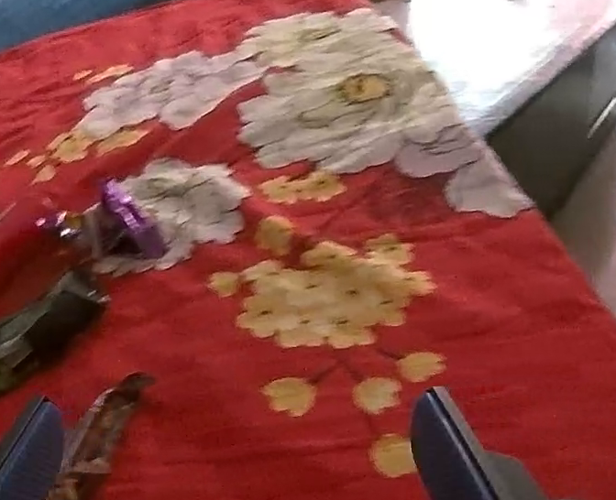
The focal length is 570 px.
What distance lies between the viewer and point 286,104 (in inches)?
15.35

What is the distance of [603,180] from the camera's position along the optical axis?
4.051 ft

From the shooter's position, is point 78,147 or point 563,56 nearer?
point 78,147

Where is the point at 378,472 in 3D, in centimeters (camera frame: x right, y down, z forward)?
(2.6, 7.6, 18.3)

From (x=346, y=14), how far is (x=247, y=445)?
1.536 ft

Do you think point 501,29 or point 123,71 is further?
point 501,29

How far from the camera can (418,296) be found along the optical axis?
24.4 centimetres

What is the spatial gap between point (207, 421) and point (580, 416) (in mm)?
142

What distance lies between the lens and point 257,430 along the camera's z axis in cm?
20.3

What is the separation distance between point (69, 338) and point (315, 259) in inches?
4.83

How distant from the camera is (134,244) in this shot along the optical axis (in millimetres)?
293

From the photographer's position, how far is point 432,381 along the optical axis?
0.21 metres

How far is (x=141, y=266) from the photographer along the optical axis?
28.5cm

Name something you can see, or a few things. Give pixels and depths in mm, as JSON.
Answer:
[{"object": "brown bar wrapper", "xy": [93, 452], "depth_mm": 191}, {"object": "green packet", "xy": [34, 329], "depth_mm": 235}]

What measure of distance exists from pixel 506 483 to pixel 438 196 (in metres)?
0.23

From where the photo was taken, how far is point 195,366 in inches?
9.05

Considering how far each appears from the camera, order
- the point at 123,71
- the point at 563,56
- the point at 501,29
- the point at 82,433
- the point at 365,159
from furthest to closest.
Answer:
the point at 501,29 → the point at 563,56 → the point at 123,71 → the point at 365,159 → the point at 82,433

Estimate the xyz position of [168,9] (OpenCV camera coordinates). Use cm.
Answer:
(-17.4, -31.5, 67.4)
